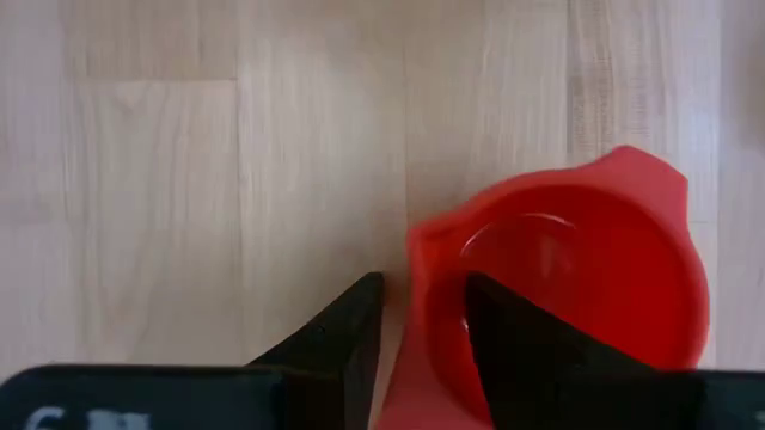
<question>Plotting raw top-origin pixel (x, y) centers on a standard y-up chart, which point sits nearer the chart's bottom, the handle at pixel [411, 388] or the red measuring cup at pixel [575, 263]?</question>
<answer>the red measuring cup</answer>
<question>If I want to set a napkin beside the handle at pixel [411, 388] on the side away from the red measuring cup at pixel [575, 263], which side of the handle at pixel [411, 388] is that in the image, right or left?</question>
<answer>left</answer>
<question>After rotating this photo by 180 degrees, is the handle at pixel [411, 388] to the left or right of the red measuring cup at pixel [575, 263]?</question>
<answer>right</answer>
